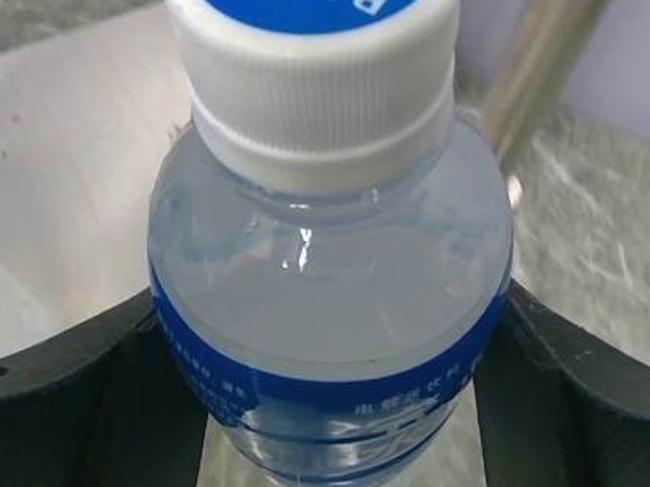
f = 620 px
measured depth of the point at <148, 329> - 9.9cm
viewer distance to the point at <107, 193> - 28.0cm
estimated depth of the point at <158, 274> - 9.0cm
